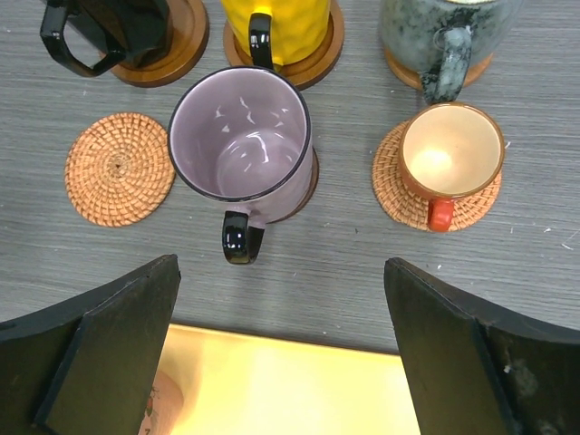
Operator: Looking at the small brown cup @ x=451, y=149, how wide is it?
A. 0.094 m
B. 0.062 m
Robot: B
